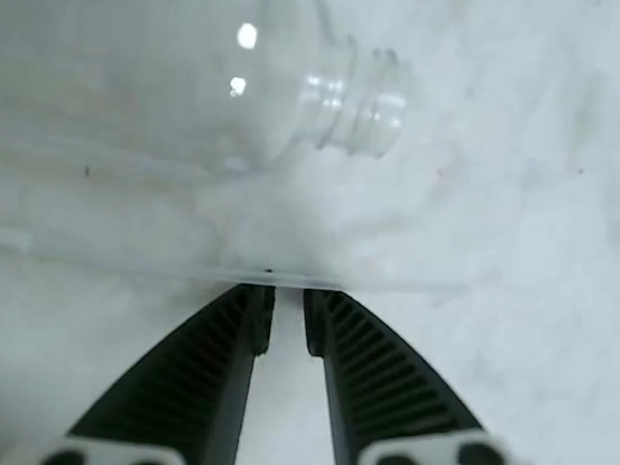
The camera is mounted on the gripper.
How far is the spot at (609, 186) from where the picture was taken?

about 14.4 centimetres

camera to the spot at (518, 374) distance pls

about 15.6 centimetres

Please report the distance between the lens and the spot at (232, 118).

about 12.2 centimetres

